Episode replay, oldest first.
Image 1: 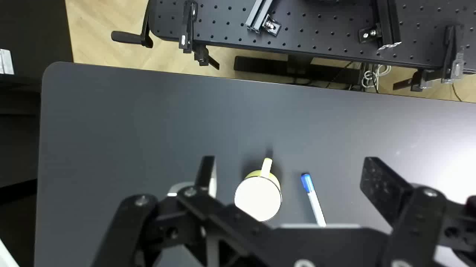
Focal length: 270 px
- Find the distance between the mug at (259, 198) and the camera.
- Roughly 54.6 cm
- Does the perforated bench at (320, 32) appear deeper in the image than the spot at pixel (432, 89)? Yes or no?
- No
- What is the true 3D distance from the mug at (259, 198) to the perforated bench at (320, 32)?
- Roughly 35.1 cm
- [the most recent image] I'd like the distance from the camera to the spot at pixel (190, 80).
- Roughly 63.7 cm
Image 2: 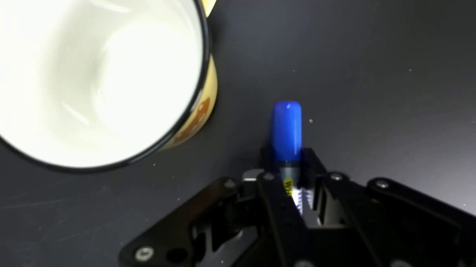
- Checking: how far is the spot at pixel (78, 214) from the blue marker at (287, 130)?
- Roughly 15.5 cm
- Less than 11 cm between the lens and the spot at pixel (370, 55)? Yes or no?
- No
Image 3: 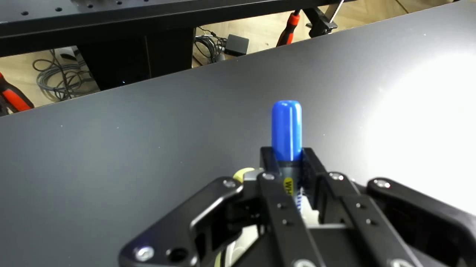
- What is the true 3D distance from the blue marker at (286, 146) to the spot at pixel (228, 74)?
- Roughly 20.6 cm
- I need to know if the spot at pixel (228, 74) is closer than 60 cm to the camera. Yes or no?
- Yes
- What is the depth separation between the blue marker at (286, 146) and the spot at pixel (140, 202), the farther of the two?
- Roughly 8.5 cm
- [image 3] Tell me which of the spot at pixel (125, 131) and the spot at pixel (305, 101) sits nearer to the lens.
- The spot at pixel (125, 131)
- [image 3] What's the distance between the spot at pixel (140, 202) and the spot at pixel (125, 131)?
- Roughly 7.8 cm
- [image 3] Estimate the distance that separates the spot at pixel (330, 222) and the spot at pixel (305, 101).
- Roughly 24.7 cm
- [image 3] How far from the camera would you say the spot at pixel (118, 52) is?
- Roughly 59.9 cm
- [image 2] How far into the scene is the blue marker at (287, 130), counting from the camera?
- Roughly 16.5 cm
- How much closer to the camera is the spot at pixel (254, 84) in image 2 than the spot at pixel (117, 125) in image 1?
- 48.8 cm
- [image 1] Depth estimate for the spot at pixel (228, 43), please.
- Roughly 57.1 cm
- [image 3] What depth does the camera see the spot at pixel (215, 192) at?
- Roughly 11.4 cm
